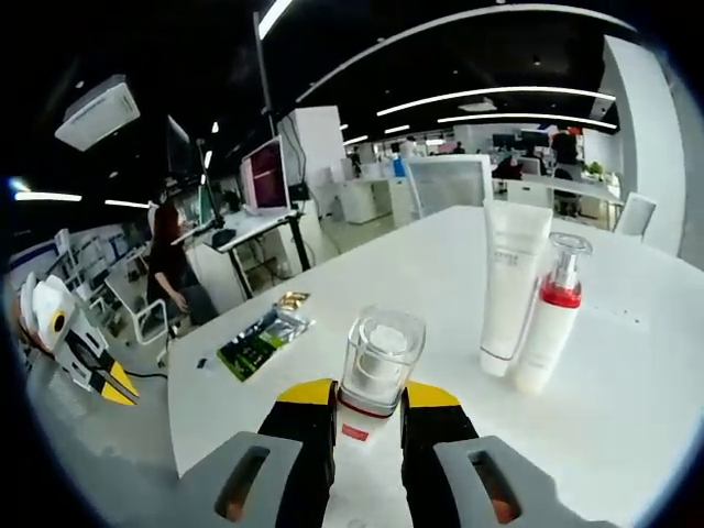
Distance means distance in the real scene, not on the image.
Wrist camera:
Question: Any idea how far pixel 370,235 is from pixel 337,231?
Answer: 2.4 feet

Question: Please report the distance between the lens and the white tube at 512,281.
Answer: 0.5 feet

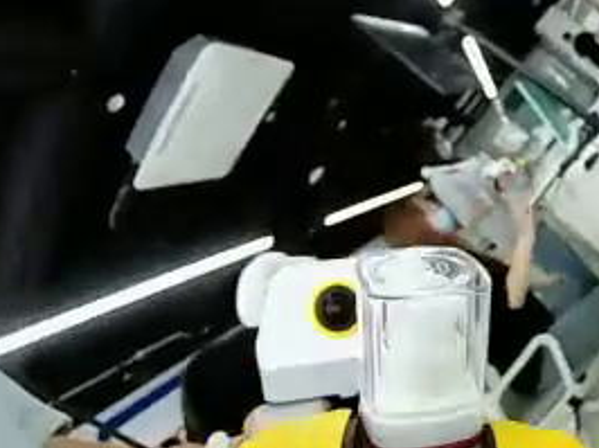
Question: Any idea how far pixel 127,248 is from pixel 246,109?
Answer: 4.5 feet

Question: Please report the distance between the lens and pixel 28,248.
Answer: 8.3 feet

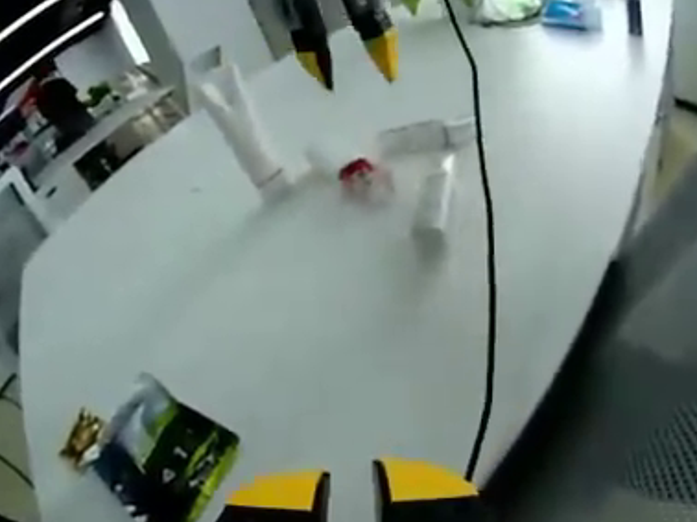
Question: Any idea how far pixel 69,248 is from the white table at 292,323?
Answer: 2.3 feet

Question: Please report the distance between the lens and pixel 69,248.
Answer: 2.3 feet

